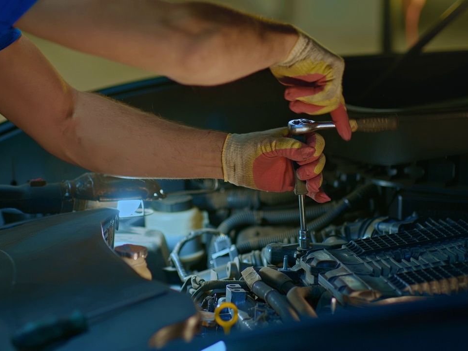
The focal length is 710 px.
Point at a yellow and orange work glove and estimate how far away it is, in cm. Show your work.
Pixel: (315, 82)
Opposite edges: (293, 46), (347, 139)
Apparent size = sqrt((347 - 293)^2 + (139 - 46)^2) = 108 px
Physical size: about 17.0 cm
Distance from the camera = focal length * physical size / apparent size = 710 * 17.0 / 108 = 111.8 cm
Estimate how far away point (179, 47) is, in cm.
99.1
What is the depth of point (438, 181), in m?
1.362
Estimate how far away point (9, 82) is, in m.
1.179
